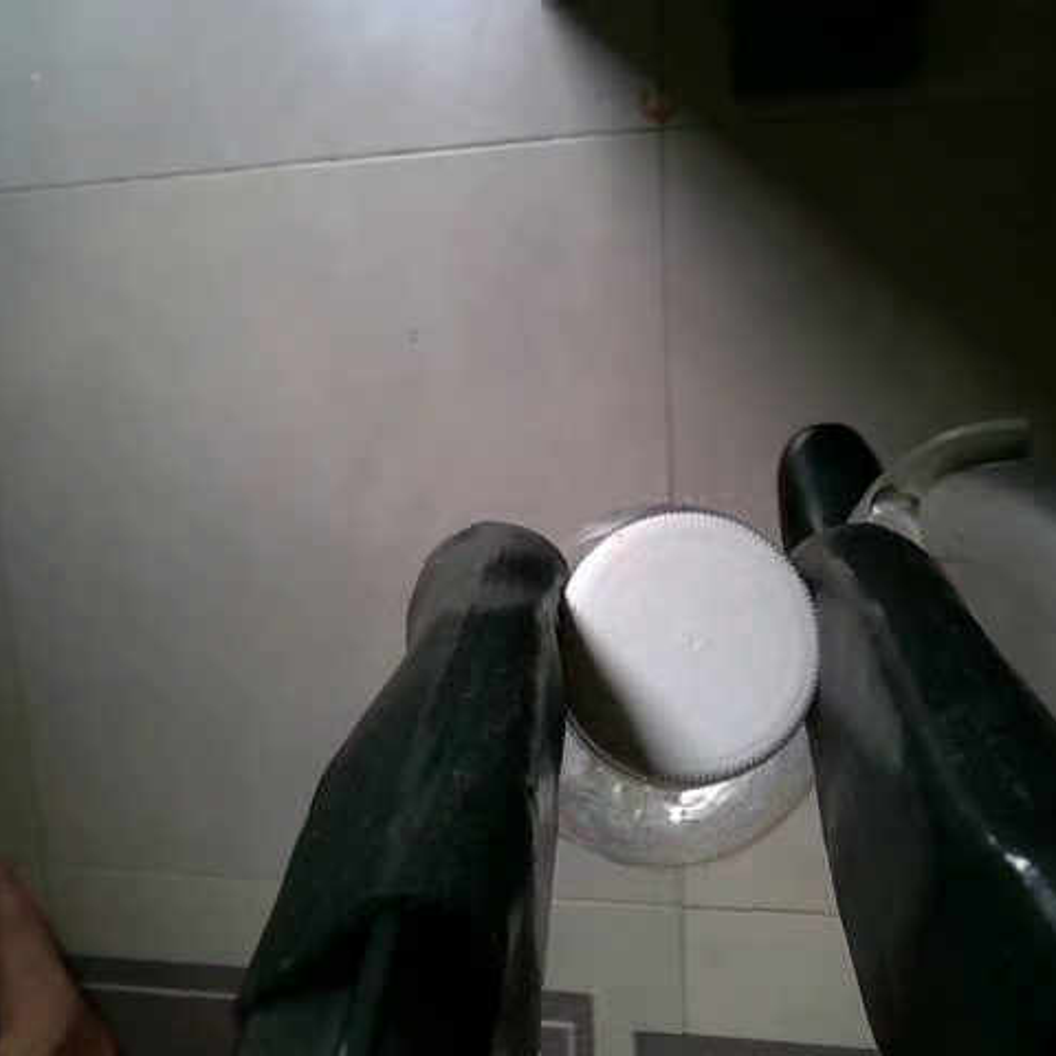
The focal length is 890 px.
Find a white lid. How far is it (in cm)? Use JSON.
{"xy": [691, 636], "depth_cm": 8.7}
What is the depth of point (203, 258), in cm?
68.3
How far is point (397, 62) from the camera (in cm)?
64.0
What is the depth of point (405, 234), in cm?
66.0
